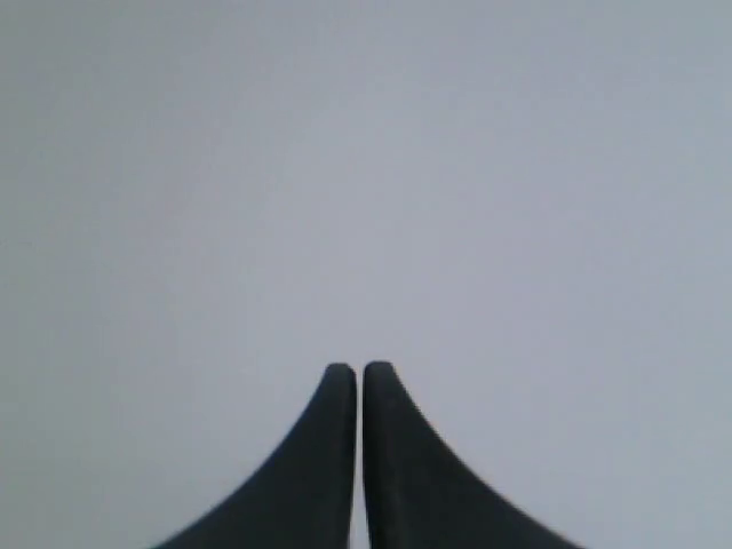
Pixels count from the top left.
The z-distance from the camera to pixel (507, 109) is 0.544 m.
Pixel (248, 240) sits 0.572 m from the camera.
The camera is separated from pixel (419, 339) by 0.556 m.
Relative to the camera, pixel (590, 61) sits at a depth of 0.533 m.
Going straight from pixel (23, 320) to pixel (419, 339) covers 0.412 m.
